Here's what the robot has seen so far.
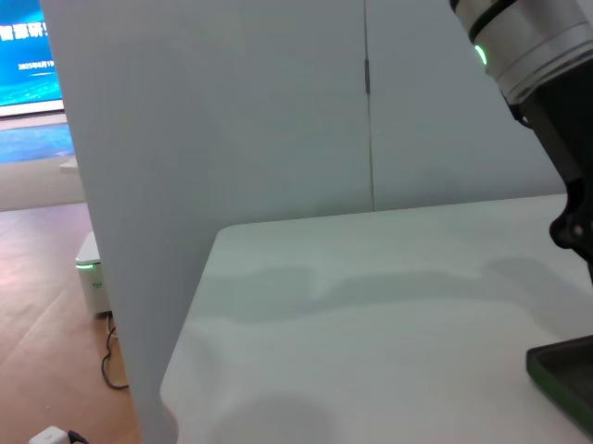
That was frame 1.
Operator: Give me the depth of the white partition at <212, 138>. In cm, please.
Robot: 75.3
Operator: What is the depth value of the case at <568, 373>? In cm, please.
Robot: 37.4
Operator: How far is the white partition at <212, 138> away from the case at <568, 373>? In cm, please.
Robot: 52.6
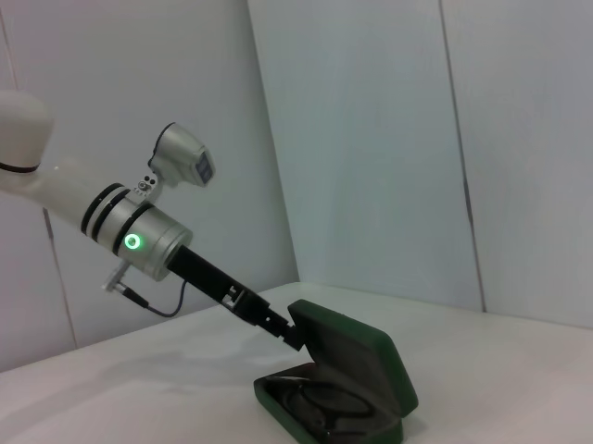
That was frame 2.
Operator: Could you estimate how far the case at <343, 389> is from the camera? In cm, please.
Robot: 45.8
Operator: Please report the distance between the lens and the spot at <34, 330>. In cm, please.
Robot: 76.6
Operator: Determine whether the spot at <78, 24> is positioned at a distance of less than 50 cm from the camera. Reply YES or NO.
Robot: NO
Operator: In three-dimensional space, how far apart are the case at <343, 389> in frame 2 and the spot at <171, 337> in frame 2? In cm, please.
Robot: 36.6
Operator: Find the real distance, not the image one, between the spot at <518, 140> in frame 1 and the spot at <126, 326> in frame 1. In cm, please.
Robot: 62.7
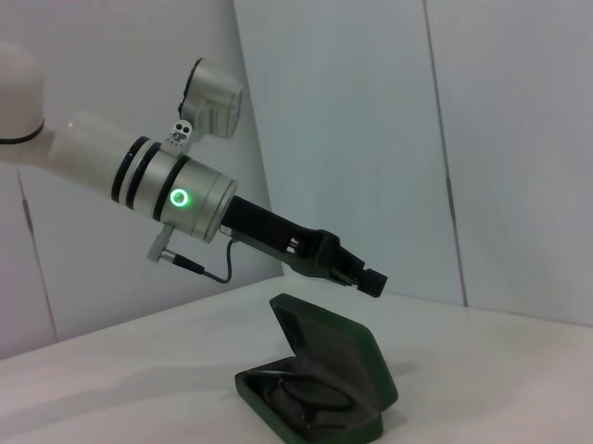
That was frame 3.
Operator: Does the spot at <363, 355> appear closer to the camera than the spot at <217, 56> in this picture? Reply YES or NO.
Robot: YES
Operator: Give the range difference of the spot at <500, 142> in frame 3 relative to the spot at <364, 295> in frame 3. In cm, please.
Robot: -21.2
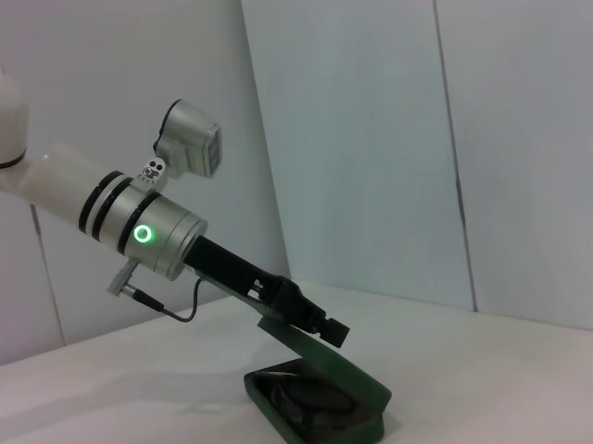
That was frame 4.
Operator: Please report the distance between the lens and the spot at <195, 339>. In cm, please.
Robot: 71.1
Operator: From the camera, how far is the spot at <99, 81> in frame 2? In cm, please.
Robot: 79.6
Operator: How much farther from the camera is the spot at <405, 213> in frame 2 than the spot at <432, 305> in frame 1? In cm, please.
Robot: 20.9
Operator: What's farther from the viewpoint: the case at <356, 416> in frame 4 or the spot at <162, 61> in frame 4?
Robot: spot at <162, 61> in frame 4
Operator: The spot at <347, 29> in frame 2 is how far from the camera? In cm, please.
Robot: 72.9
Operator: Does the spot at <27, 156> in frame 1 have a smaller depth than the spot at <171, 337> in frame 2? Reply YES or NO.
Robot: NO
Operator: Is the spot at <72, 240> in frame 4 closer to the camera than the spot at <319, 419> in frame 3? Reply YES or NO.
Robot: NO
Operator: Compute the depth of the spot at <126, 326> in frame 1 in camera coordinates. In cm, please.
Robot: 85.2
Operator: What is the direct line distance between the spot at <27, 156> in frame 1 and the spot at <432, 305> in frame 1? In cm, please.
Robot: 440.0
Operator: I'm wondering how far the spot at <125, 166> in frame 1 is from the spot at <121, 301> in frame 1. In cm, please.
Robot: 20.8
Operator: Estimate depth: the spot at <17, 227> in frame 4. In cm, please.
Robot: 74.5
